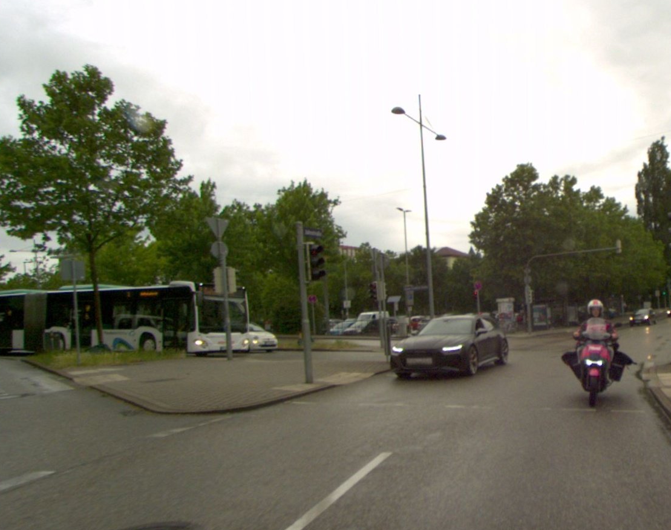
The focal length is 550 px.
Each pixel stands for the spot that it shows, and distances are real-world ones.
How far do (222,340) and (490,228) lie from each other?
29561 mm

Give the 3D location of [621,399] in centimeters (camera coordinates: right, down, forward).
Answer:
(503, 236, 867)

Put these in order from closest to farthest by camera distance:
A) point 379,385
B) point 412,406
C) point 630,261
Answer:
point 412,406 → point 379,385 → point 630,261

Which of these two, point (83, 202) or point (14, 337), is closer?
point (83, 202)

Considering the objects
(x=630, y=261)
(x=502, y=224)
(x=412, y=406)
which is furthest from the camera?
(x=630, y=261)

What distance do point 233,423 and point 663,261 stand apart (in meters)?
74.7

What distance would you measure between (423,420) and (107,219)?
16457 millimetres

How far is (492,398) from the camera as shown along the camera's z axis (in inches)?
386

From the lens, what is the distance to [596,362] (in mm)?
8342

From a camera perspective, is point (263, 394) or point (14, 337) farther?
point (14, 337)

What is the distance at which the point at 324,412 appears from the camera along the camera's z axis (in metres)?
9.98

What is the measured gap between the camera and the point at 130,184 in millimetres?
21375

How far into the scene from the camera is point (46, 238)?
20.9 m

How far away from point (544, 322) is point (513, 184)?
1229 centimetres

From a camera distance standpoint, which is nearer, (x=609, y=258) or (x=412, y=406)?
(x=412, y=406)

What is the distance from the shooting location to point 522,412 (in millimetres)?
8135

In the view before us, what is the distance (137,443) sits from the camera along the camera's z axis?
334 inches

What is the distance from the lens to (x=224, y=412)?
10.3 metres

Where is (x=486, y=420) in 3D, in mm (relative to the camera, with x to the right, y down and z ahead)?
(2245, 2304, 7831)

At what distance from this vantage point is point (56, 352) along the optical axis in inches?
1002

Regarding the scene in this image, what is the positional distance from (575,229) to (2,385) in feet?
116

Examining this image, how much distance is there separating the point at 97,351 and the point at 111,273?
16367mm

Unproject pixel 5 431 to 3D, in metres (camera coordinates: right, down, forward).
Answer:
(-4.67, 2.60, 10.35)
